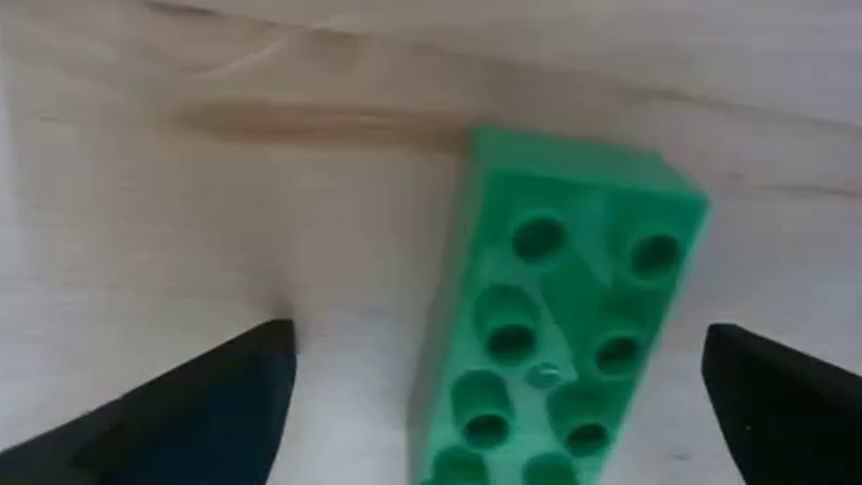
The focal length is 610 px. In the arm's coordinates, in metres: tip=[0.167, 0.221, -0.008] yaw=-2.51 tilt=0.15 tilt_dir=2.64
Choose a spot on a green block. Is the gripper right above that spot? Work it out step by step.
Green block: at (561, 351)
Spot straight below the gripper: (504, 340)
Error right in the picture ~ 0.005 m
Error up in the picture ~ 0.011 m
Picture right, in the arm's axes = (cos(yaw), sin(yaw)) = (cos(-2.51), sin(-2.51)) = (-0.807, -0.590)
Picture up, in the arm's axes = (-sin(yaw), cos(yaw)) = (0.590, -0.807)
Move = error right * picture right + error up * picture up = 0.005 * (-0.807, -0.590) + 0.011 * (0.590, -0.807) = (0.002, -0.012) m
New position = tip + move = (0.167, 0.221) + (0.002, -0.012) = (0.169, 0.209) m
Length of the move = sqrt(0.002**2 + (-0.012)**2) = 0.012 m
Lined up (within 0.02 m)? 0.012 < 0.02, so yes
